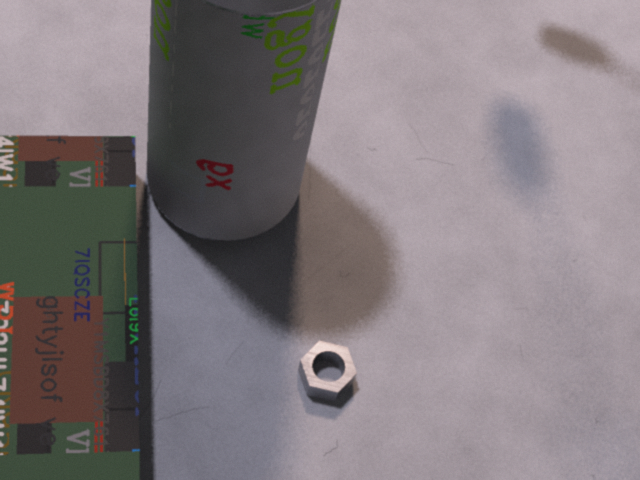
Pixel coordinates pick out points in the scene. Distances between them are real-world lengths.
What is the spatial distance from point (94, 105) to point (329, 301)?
0.110 m

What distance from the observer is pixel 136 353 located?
1.389 ft

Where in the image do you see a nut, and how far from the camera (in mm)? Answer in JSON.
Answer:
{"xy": [331, 356], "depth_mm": 453}

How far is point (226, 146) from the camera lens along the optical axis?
41.5 cm

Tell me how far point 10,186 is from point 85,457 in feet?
0.308

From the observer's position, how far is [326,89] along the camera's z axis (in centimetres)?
50.7

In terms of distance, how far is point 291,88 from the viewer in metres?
0.395

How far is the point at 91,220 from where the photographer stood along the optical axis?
1.452ft

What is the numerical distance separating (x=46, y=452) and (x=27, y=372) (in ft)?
0.085

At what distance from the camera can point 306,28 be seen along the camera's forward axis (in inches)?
14.63

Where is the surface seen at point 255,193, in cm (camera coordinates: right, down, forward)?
(-2.0, -1.5, 44.3)

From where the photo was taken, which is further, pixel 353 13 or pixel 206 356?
pixel 353 13

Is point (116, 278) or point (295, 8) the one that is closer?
point (295, 8)

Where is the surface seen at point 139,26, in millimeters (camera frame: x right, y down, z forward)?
(-66, -78, 510)

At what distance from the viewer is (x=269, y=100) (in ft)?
1.298

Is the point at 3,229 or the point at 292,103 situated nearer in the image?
the point at 292,103

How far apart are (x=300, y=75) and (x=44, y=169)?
10.3cm

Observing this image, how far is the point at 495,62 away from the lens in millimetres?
522
